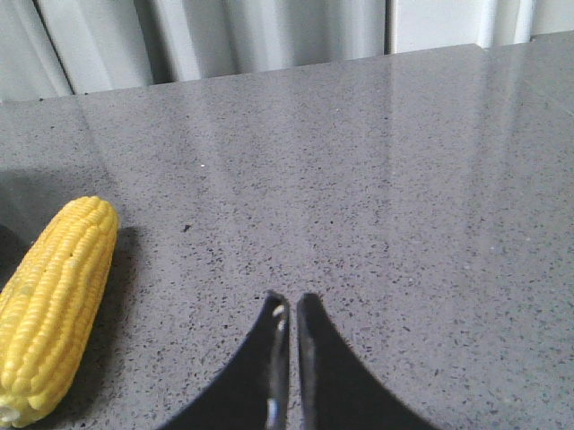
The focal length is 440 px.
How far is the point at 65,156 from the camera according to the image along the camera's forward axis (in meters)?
0.467

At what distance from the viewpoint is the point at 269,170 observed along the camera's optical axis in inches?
15.54

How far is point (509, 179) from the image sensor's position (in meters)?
0.342

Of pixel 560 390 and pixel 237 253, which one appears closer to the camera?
pixel 560 390

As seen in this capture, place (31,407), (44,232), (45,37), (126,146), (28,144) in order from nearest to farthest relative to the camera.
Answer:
(31,407)
(44,232)
(126,146)
(28,144)
(45,37)

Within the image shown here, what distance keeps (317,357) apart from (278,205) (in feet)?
0.883

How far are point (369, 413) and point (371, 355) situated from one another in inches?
6.85

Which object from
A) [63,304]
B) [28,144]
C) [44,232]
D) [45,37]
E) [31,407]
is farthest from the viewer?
[45,37]

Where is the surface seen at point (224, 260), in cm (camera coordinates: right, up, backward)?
(-4.5, -3.7, -30.1)

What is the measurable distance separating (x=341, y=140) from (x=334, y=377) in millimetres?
365

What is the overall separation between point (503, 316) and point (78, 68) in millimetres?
602

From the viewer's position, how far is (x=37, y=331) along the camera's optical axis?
0.697 feet

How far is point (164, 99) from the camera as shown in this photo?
0.572 metres

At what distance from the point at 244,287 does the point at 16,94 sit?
0.537 meters

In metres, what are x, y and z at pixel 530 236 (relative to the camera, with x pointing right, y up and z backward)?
(0.155, -0.020, -0.287)

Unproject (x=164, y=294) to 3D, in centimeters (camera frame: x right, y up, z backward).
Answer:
(-8.1, -5.7, -28.2)

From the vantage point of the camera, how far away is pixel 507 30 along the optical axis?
1.930ft

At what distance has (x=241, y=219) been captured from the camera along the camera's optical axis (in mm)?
338

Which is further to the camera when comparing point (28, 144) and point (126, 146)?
point (28, 144)

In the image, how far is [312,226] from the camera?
32.2 cm

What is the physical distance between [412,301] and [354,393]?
0.196 m

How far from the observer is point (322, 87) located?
1.798 feet

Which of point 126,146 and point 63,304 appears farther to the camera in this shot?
point 126,146
